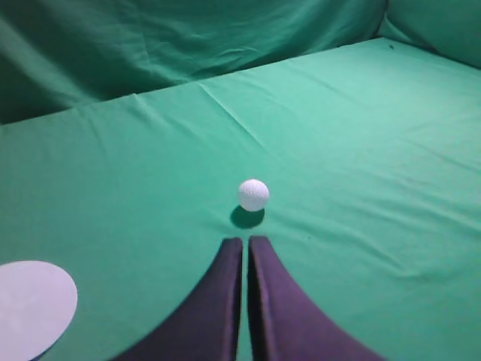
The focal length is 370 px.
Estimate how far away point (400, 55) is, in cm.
88.3
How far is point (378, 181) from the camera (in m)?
0.515
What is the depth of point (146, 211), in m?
0.476
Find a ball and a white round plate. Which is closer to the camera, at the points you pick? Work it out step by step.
Ball: at (252, 191), depth ≈ 44.8 cm
White round plate: at (37, 291), depth ≈ 37.8 cm
Compare the depths: 37.8 < 44.8
Answer: white round plate
